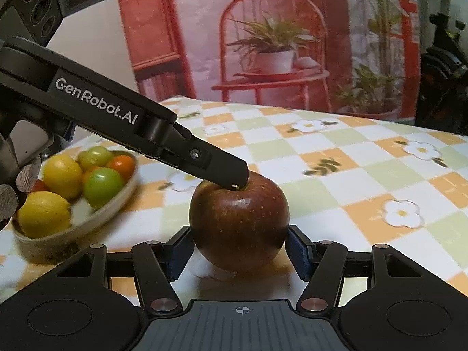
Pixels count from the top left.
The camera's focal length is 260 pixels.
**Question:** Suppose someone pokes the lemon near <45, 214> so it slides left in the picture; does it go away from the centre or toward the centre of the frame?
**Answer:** Away from the centre

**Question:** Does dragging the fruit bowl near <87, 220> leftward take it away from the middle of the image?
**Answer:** Yes

